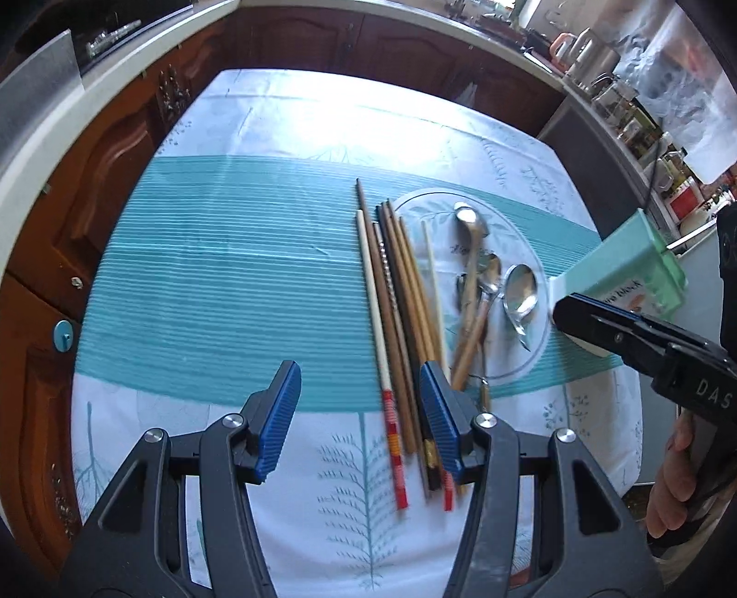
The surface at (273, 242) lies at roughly 22.3 cm from the camera.
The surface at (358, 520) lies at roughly 14.8 cm from the camera.
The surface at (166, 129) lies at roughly 35.1 cm from the camera.
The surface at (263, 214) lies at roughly 23.1 cm from the camera.
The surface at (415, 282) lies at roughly 23.1 cm from the camera.
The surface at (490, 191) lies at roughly 32.1 cm from the camera.
